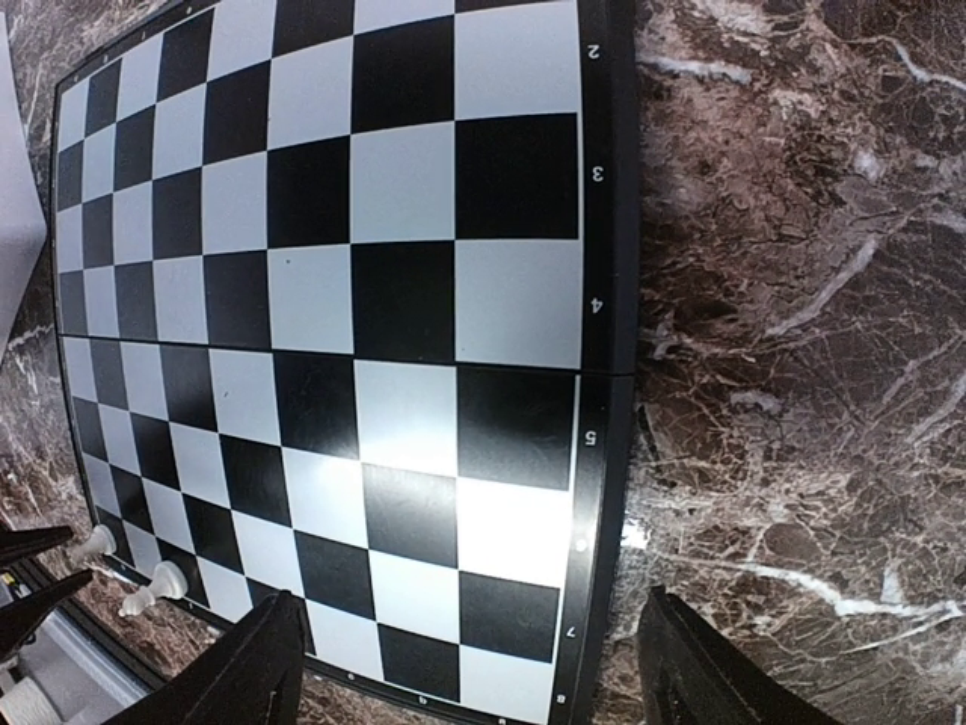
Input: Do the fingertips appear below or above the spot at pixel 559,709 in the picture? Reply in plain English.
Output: In the picture, the fingertips are above the spot at pixel 559,709.
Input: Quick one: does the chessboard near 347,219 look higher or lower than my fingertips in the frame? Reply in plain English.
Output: The chessboard near 347,219 is higher in the frame.
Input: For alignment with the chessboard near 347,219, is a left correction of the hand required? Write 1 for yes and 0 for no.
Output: 1
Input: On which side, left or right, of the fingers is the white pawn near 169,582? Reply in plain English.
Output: The lateral correction needed for the white pawn near 169,582 is to the left.
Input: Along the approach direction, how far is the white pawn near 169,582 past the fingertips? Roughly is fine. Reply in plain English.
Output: Measured along the approach axis, the fingertips are short of the white pawn near 169,582 by 7 cm.
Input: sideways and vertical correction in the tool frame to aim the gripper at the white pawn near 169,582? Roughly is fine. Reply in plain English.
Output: The sideways and vertical offset from the gripper's axis to the white pawn near 169,582 is 14 cm to the left and 9 cm down.
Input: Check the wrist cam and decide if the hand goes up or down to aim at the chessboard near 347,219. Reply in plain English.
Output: In the wrist camera image, pointing straight at the chessboard near 347,219 requires the gripper to move up.
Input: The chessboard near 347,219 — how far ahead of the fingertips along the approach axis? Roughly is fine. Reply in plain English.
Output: In the pointing direction, the distance still to close between the jaws and the chessboard near 347,219 is 8 cm.
